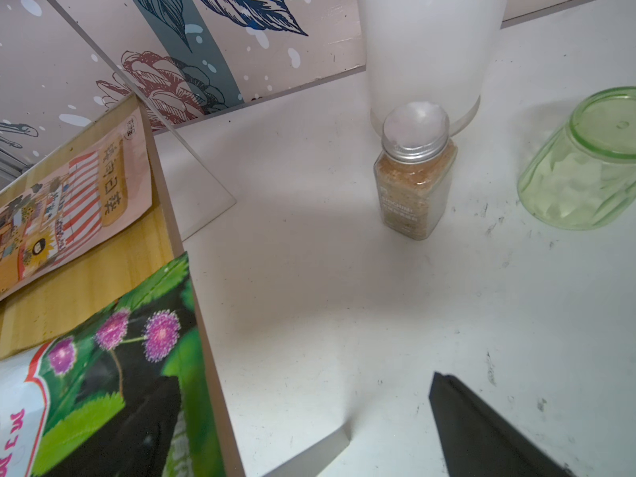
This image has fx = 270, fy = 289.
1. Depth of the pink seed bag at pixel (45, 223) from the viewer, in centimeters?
I'd say 18.1 centimeters.
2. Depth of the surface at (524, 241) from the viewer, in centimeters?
I'd say 24.3 centimeters.
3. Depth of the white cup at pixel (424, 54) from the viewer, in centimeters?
I'd say 21.5 centimeters.
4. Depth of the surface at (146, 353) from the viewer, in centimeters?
I'd say 10.7 centimeters.
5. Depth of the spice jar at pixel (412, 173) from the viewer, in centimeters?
I'd say 19.6 centimeters.
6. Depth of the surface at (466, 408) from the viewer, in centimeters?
I'd say 7.7 centimeters.
